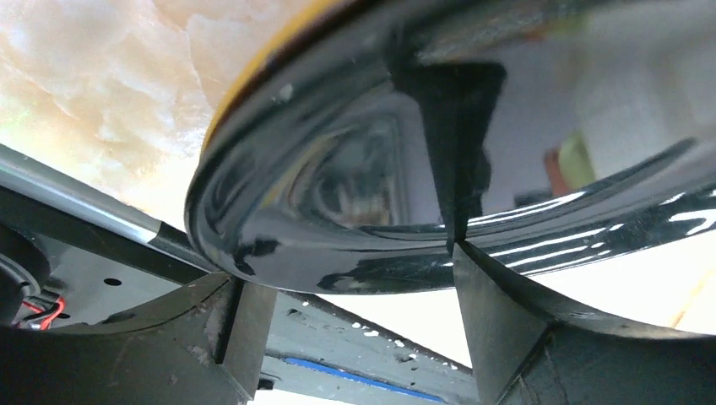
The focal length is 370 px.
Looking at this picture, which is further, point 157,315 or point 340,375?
point 340,375

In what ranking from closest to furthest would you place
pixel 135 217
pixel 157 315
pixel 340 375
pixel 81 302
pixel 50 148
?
1. pixel 157 315
2. pixel 50 148
3. pixel 135 217
4. pixel 81 302
5. pixel 340 375

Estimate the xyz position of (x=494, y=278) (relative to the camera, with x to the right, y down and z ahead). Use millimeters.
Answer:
(37, 21, 102)

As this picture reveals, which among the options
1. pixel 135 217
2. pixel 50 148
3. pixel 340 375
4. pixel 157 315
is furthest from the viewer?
pixel 340 375

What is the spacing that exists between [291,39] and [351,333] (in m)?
0.190

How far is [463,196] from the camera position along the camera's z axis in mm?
117

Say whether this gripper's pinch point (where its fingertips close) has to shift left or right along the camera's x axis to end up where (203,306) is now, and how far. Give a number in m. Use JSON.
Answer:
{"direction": "left", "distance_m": 0.036}

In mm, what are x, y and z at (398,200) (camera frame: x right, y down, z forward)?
(11, -1, 115)

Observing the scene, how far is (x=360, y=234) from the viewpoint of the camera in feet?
0.411

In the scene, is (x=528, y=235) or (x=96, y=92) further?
(x=528, y=235)

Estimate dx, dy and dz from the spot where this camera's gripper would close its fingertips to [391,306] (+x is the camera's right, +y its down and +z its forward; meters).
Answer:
(0.016, 0.040, 0.058)

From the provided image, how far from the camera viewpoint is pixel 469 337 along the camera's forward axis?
0.409ft

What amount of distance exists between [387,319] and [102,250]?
0.498ft

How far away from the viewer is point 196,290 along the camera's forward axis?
91 mm

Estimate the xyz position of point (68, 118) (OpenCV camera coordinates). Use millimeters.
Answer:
(-77, -22, 94)

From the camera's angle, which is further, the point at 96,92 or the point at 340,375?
the point at 340,375

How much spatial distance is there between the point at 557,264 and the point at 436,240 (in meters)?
0.062

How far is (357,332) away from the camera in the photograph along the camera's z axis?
9.02 inches

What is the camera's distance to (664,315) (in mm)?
258

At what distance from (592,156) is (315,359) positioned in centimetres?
22.0

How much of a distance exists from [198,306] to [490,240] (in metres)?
0.104

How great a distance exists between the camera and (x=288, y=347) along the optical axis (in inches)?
9.23

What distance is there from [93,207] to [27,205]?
18 mm

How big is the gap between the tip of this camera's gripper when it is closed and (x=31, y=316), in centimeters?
14.4

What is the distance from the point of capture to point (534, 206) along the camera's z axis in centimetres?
12.5

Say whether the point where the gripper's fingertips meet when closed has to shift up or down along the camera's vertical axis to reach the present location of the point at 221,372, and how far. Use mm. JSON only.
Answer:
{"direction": "down", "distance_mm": 23}

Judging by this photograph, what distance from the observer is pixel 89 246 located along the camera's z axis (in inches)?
5.01
